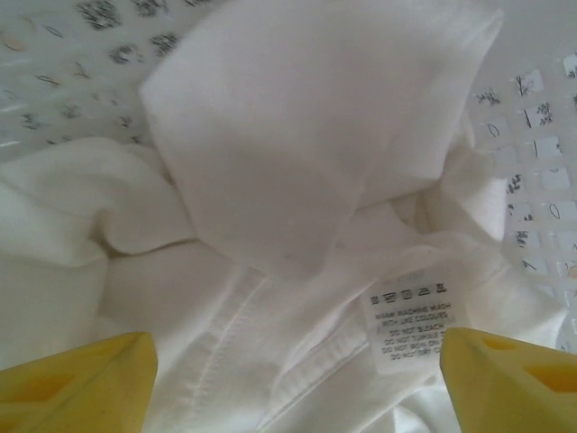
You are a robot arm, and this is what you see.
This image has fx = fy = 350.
How far are the pincers' tips from the white shirt at pixel (306,153)?
(1) 24.1 cm
(2) 5.1 cm
(3) 2.3 cm
(4) 11.1 cm
2
